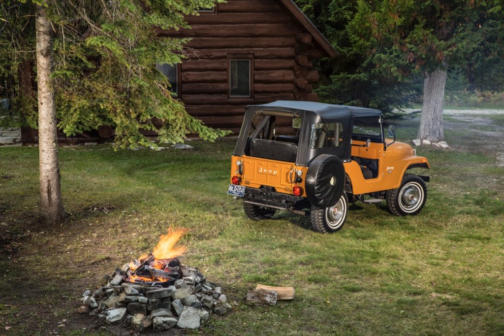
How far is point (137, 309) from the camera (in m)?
7.082
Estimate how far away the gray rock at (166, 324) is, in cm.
690.2
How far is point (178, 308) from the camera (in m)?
7.125
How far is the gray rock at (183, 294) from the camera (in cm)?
728.5
